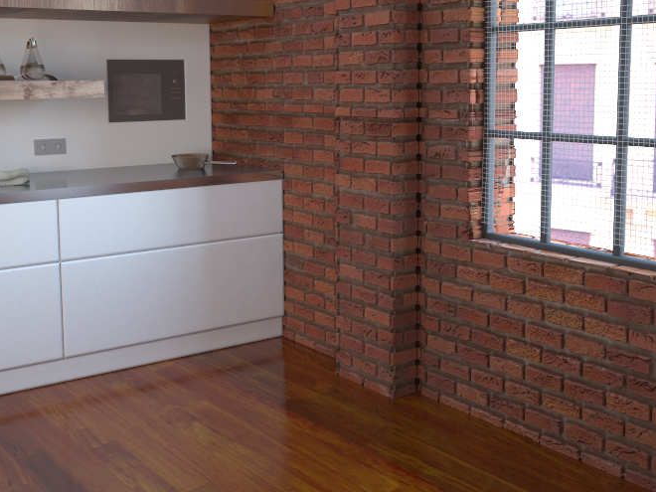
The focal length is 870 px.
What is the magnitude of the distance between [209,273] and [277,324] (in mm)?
520

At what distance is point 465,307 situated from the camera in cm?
349

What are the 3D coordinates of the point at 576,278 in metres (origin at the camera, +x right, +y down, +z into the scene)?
(0.85, 0.11, 3.05)

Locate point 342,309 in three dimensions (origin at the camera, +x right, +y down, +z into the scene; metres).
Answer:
(0.06, 0.28, 3.91)

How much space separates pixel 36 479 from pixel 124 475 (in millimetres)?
293

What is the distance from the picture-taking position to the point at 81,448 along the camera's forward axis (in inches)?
126

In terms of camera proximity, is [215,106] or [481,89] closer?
[481,89]

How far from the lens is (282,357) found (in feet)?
13.9

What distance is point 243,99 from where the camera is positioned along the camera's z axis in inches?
183

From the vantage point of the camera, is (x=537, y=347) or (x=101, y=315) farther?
(x=101, y=315)

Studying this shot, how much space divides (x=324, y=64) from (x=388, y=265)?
1.04 m

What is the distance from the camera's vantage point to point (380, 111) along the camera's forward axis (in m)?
3.54

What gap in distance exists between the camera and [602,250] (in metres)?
3.22

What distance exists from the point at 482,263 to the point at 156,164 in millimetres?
2089

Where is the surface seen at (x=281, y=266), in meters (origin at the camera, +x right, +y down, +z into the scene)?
(-0.24, 0.10, 4.48)

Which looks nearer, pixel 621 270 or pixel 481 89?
pixel 621 270

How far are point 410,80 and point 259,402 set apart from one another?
1.45 meters

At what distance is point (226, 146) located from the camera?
4.82 m

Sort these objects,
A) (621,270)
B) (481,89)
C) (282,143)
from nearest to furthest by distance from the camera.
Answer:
(621,270), (481,89), (282,143)

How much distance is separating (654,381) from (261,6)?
8.22 ft

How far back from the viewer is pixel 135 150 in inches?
183

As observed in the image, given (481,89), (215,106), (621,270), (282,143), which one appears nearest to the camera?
(621,270)

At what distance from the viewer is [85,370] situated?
12.9 ft
